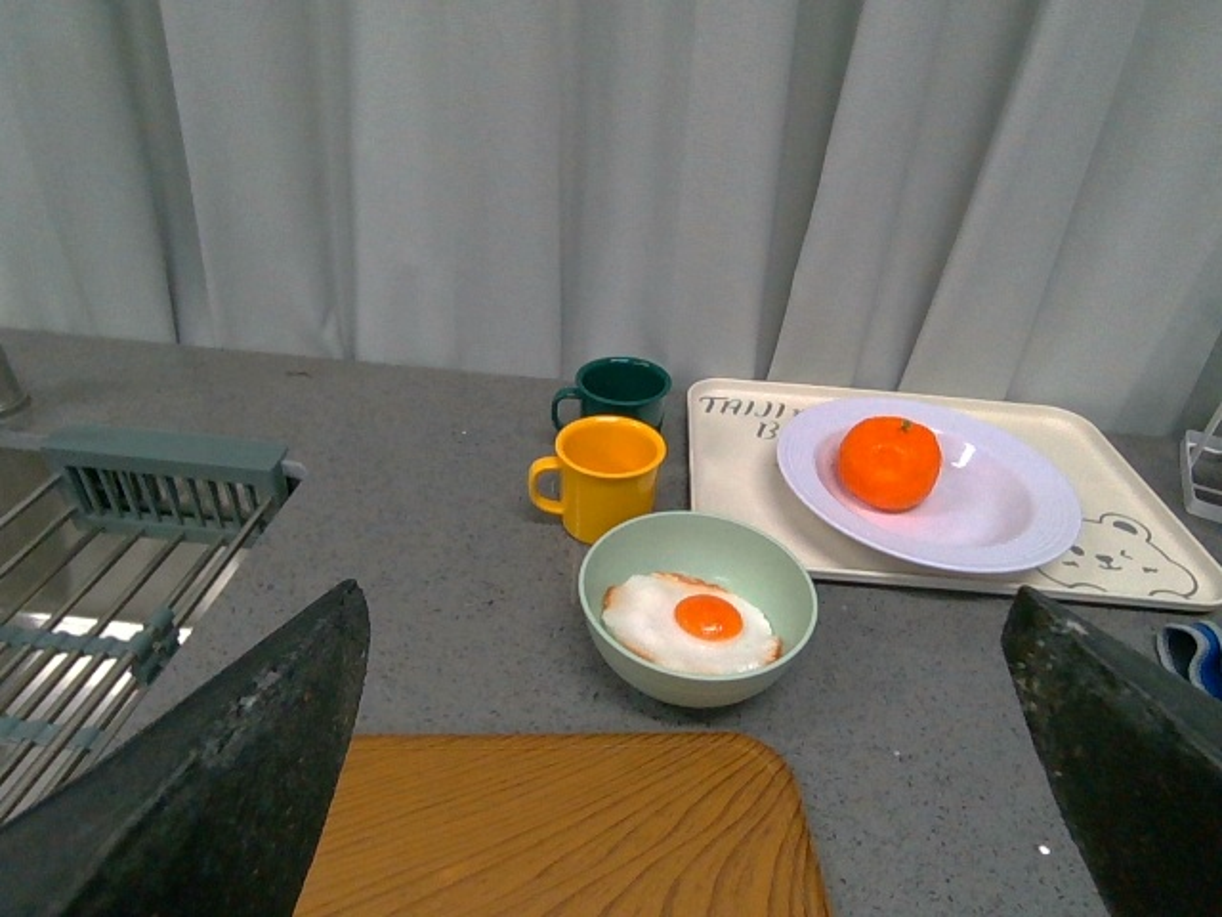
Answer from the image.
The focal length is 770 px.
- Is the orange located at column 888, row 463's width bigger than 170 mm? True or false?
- false
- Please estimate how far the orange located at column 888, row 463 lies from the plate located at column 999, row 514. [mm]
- about 114 mm
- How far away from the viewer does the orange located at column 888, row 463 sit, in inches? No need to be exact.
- about 22 in
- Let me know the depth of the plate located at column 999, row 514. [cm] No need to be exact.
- about 60 cm
